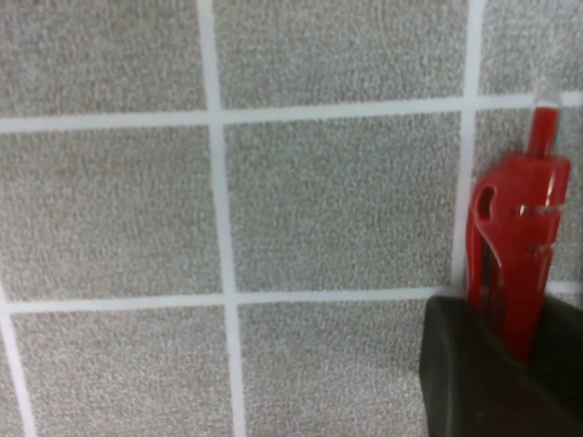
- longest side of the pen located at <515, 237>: 4.2 centimeters
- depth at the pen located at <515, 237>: 10.2 centimeters
